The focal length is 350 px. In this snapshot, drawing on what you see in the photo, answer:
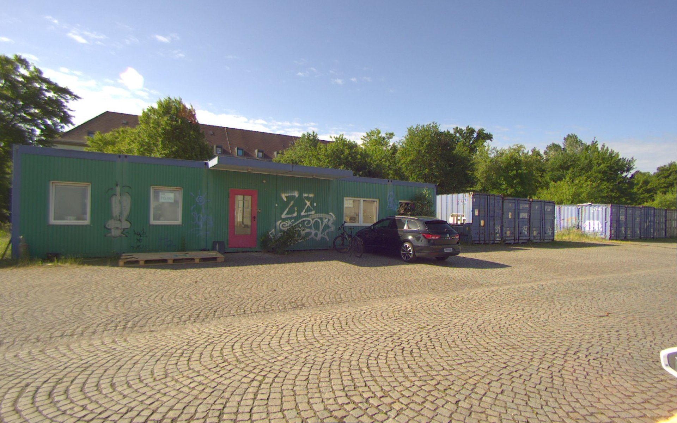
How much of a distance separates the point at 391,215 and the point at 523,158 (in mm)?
48900

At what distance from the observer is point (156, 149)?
31.7 meters

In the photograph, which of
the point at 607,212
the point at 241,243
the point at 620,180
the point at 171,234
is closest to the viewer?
the point at 171,234

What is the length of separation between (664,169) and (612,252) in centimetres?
8280

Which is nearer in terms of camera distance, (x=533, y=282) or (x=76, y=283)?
(x=76, y=283)

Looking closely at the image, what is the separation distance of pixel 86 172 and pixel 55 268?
9.74ft

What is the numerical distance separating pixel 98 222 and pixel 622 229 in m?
33.3

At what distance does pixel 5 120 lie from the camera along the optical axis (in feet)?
86.0

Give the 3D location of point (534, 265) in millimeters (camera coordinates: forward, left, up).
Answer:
(11257, -6256, -1599)

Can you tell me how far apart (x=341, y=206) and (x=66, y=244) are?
30.2ft

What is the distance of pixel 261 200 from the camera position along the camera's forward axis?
12736mm

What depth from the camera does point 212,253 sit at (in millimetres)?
10560

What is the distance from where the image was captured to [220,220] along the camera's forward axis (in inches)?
472

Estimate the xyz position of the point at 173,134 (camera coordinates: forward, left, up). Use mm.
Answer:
(33473, 16189, 7388)

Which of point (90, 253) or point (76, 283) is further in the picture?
point (90, 253)

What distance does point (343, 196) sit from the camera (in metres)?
14.8

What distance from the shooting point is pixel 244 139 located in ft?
241

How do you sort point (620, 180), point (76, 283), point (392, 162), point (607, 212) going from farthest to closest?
point (620, 180)
point (392, 162)
point (607, 212)
point (76, 283)

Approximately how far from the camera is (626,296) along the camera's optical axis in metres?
6.64

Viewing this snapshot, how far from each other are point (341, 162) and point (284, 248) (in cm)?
2393

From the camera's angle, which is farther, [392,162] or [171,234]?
[392,162]

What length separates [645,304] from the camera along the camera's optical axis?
6.10 m

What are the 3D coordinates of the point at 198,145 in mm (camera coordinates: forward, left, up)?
(35729, 14678, 6755)
